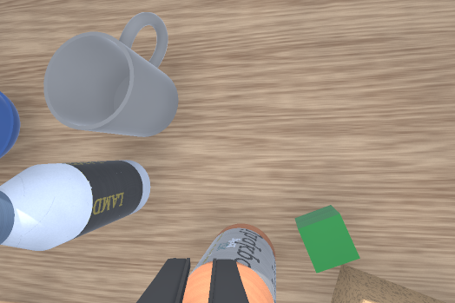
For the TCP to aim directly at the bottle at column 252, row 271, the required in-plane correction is 0.02 m to the right and 0.05 m down.
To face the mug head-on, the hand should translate 0.11 m to the left and 0.06 m up.
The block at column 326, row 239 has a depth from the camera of 0.19 m.
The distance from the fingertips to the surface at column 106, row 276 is 0.22 m.
